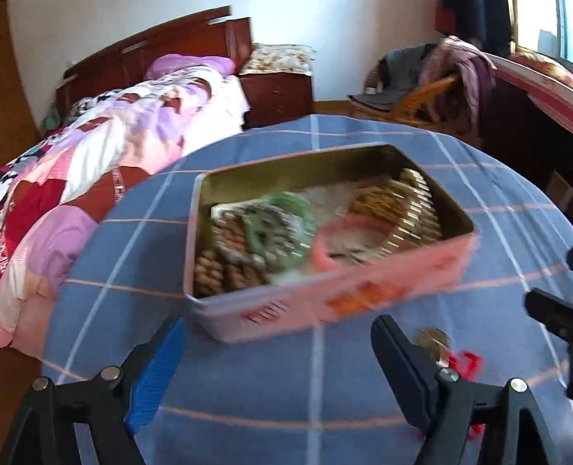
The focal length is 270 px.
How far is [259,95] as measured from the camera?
1.834 m

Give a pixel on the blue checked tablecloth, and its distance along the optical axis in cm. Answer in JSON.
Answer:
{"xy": [311, 400], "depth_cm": 13.2}

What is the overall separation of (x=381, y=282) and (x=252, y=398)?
10.2cm

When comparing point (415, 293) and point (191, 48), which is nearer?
point (415, 293)

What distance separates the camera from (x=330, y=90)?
84.71 inches

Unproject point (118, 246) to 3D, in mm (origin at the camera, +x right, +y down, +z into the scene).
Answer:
(-169, 13, 236)

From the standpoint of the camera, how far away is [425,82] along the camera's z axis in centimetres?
87.1

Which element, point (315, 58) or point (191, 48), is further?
point (315, 58)

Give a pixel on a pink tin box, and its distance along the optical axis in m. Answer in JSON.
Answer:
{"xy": [346, 293], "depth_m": 0.154}

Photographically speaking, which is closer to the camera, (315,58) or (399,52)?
(399,52)

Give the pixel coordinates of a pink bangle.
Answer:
(342, 236)

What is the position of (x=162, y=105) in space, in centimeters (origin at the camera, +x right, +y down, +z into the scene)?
(-42.6, -44.6, 80.4)

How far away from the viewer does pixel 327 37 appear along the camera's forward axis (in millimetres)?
1812

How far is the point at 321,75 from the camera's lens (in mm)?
2049

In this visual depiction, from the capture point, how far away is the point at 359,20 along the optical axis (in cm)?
167.5

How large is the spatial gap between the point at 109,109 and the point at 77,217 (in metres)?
1.005

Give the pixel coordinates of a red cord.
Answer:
(466, 364)

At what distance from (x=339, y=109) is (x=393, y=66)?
1032 millimetres

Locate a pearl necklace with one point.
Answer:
(412, 209)

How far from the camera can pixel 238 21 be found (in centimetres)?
158.4

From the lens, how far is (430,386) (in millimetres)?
62

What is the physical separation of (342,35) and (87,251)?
93.24 inches

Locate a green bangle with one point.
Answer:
(280, 227)
